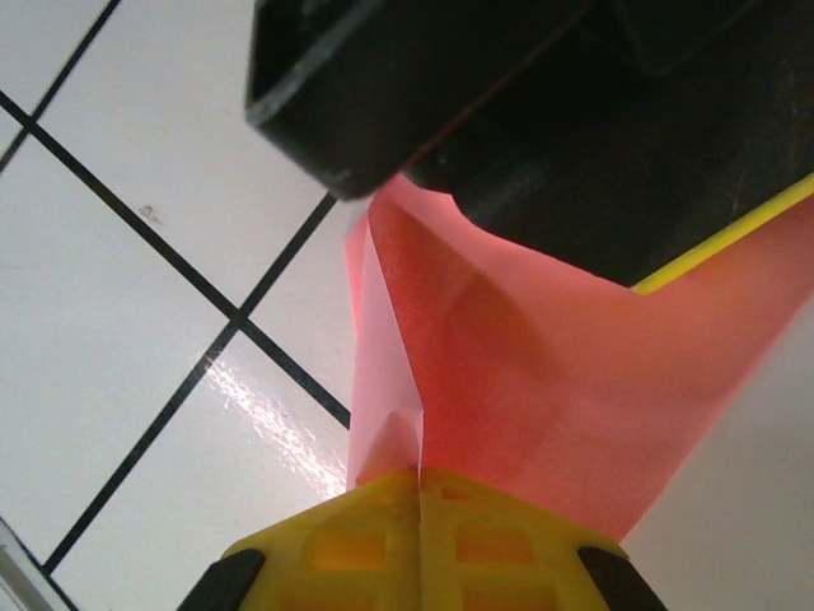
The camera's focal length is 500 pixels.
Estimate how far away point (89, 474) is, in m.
0.15
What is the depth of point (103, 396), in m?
0.15
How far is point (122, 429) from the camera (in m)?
0.15
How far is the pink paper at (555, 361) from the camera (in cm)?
12.0
